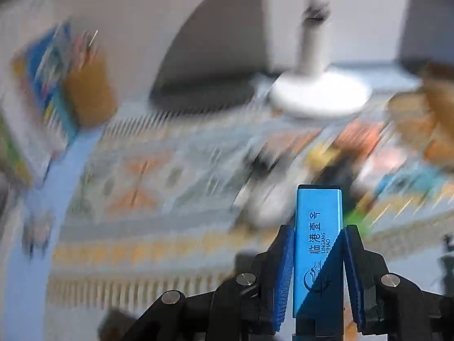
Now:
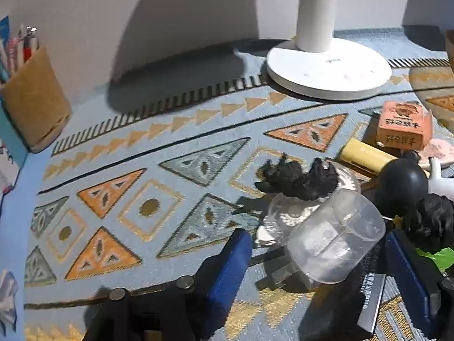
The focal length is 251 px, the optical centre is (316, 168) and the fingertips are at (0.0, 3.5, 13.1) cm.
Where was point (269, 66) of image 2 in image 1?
[274, 90]
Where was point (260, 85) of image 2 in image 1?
[267, 103]
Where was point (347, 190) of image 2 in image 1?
[301, 177]
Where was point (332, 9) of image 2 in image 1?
[324, 46]
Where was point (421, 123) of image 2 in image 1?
[371, 136]
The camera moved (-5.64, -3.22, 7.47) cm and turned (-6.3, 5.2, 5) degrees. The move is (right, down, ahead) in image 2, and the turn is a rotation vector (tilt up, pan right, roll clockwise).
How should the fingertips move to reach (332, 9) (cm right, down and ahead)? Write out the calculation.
Same point in image 1: (324, 46)
Lens distortion: too large to triangulate
Depth by eye ≈ 26.3 cm
Right of the camera ≈ 2.0 cm
Down from the camera ≈ -19.6 cm
Offset = (right, down, depth) − fingertips = (2.0, -19.6, 26.3) − (0.0, 3.5, 13.1) = (2.0, -23.1, 13.2) cm
If I closed now, would that point be between the fingertips? no
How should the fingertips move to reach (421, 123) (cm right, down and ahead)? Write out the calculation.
Same point in image 1: (371, 136)
Lens distortion: too large to triangulate
Depth by eye ≈ 20.2 cm
Right of the camera ≈ 9.1 cm
Down from the camera ≈ -3.9 cm
Offset = (right, down, depth) − fingertips = (9.1, -3.9, 20.2) − (0.0, 3.5, 13.1) = (9.1, -7.4, 7.1) cm
If I closed now, would that point be between the fingertips? no
